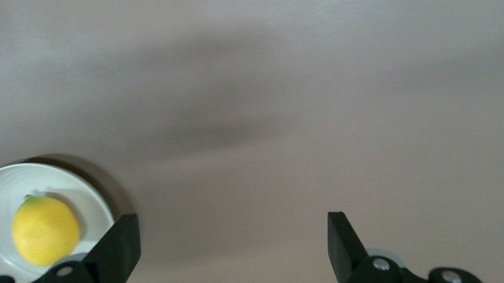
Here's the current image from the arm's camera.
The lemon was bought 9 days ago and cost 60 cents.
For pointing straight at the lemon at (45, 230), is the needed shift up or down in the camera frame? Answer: down
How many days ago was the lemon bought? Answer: 9 days ago
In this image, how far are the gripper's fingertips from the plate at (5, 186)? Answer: about 0.404 meters
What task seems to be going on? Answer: Picking up or placing a lemon
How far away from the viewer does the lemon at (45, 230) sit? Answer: about 0.374 meters
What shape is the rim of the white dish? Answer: The rim is round, though the photo's edge cuts part of it off.
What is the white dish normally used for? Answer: Holding or serving food
